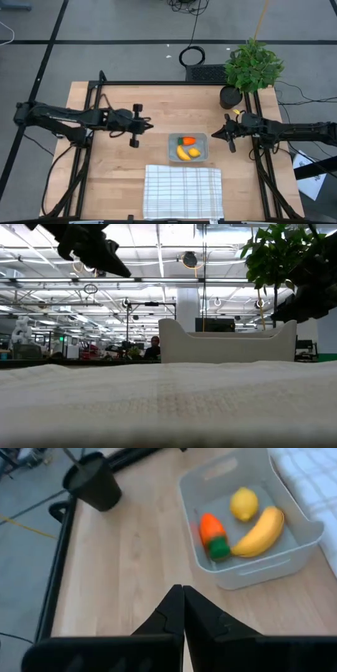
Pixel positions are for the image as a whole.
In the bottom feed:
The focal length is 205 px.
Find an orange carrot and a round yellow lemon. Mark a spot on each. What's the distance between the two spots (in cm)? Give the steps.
Orange carrot: pixel (213, 535), depth ~ 29.6 cm
Round yellow lemon: pixel (244, 502), depth ~ 29.7 cm
Difference across the image ~ 6.5 cm
Depth difference = 29.7 - 29.6 = 0.1 cm
Distance = sqrt(difference across the image**2 + depth difference**2) = sqrt(6.5**2 + 0.1**2) = 6.5 cm
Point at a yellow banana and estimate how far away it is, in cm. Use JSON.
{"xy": [261, 533], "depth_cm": 27.6}
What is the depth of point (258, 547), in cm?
27.5
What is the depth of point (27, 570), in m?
2.05
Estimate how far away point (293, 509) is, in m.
0.27
